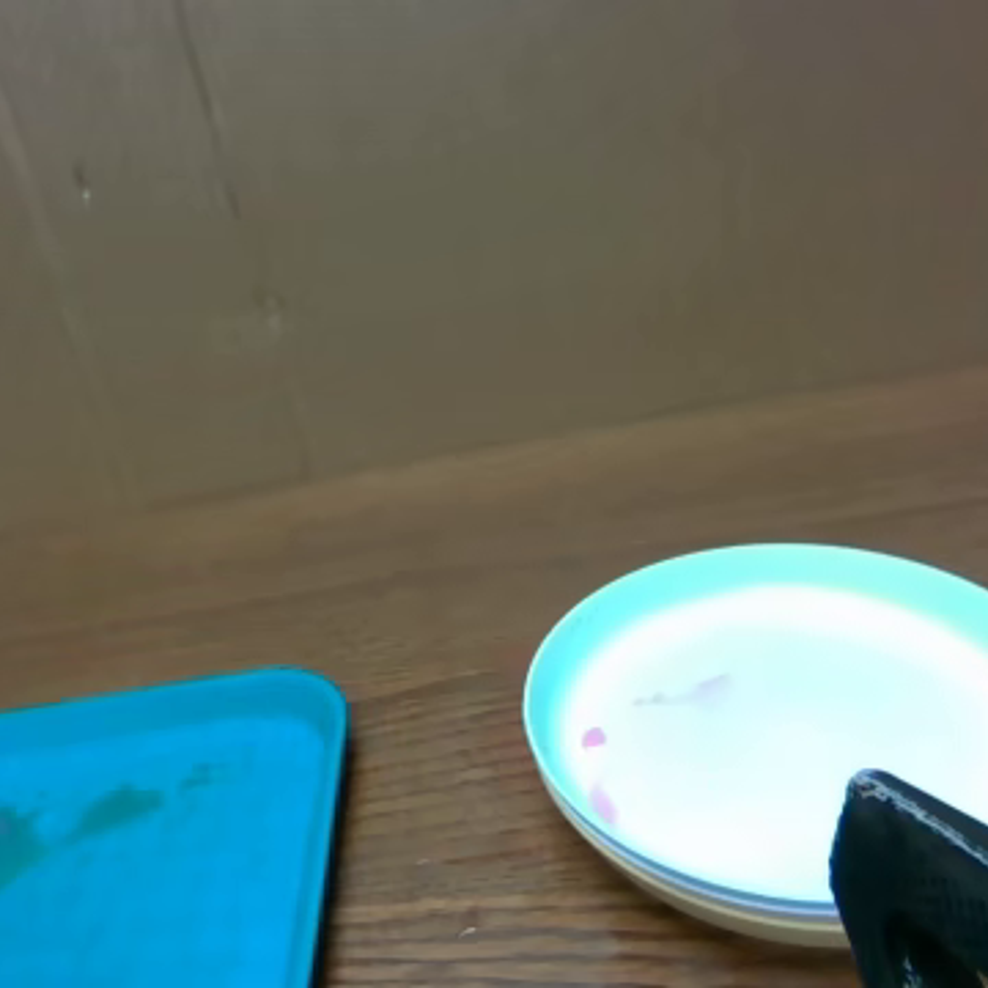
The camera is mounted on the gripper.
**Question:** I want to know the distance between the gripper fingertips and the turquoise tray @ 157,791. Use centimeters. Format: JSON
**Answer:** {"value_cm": 31.7}

